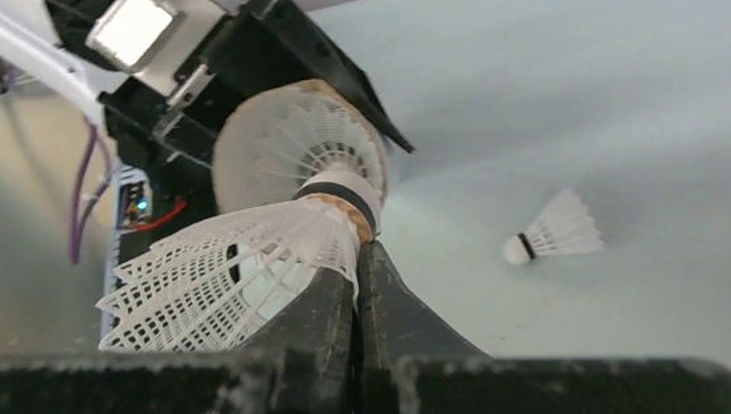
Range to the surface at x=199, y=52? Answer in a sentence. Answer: The range from the camera to the surface at x=199, y=52 is 12.7 in.
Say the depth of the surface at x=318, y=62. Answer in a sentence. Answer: The z-distance from the camera to the surface at x=318, y=62 is 13.0 in.
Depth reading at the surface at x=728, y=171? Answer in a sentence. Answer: From the look of it, the surface at x=728, y=171 is 22.3 in from the camera.
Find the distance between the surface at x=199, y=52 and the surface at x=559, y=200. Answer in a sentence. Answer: The segment joining the surface at x=199, y=52 and the surface at x=559, y=200 has a length of 13.7 in.
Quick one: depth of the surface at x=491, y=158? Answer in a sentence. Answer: Looking through the camera, the surface at x=491, y=158 is about 24.0 in away.
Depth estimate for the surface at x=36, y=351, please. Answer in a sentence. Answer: The surface at x=36, y=351 appears at a camera distance of 21.0 in.
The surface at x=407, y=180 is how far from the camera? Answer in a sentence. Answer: From the look of it, the surface at x=407, y=180 is 23.8 in from the camera.
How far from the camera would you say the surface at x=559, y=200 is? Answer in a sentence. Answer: The surface at x=559, y=200 lies at roughly 20.6 in from the camera.
